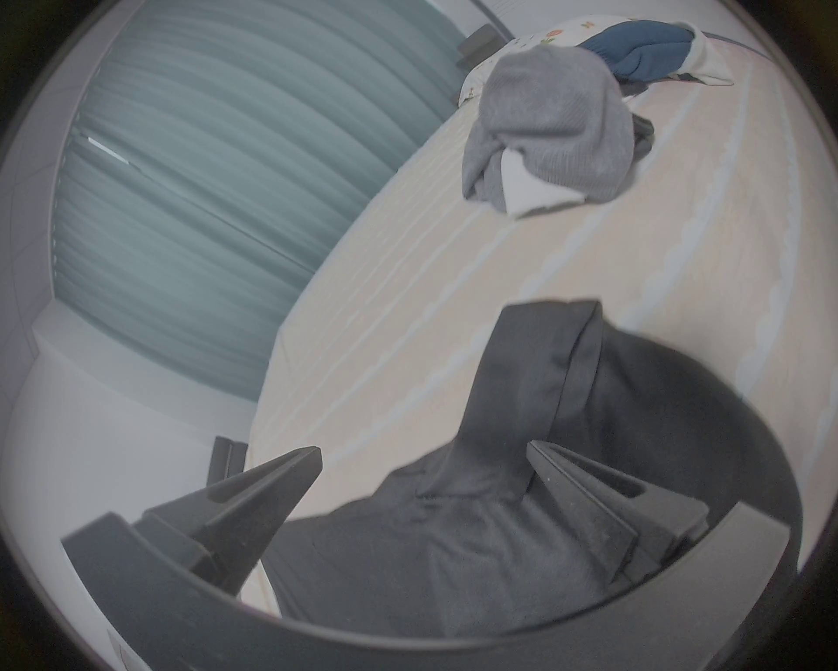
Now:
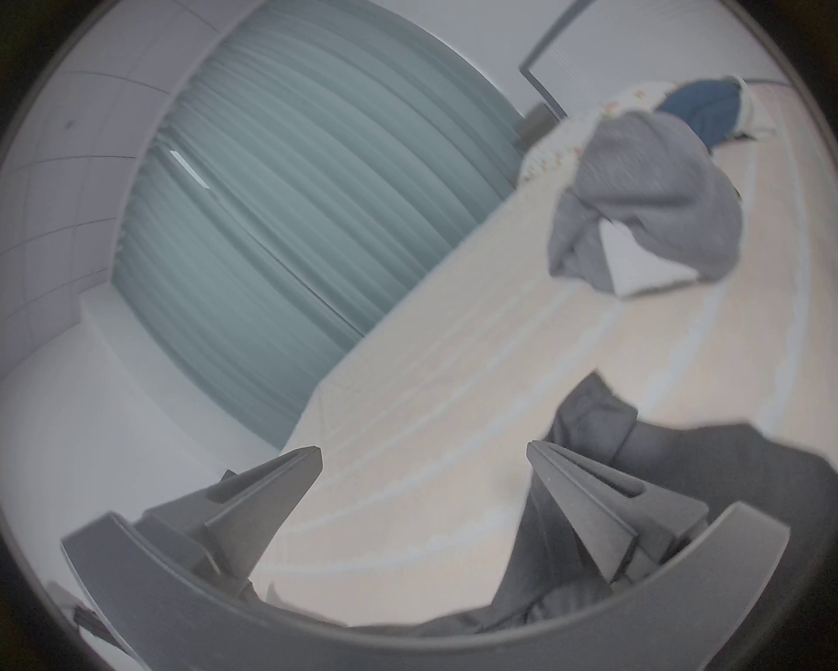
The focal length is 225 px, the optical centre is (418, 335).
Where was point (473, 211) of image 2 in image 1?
[413, 135]
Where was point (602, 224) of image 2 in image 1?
[504, 152]
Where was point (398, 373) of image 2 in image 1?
[344, 302]
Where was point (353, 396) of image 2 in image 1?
[310, 332]
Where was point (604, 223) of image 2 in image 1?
[505, 151]
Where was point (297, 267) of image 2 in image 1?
[235, 217]
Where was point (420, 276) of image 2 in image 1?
[364, 206]
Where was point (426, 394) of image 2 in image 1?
[365, 315]
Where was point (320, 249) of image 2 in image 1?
[256, 193]
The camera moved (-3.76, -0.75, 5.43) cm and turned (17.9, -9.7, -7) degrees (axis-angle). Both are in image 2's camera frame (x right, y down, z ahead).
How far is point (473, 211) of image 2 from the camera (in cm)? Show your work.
In image 1: (413, 135)
Lens distortion: too large to triangulate
Depth: about 117.1 cm
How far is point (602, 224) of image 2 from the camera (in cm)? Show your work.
In image 1: (504, 152)
Lens distortion: too large to triangulate
Depth: about 17.4 cm
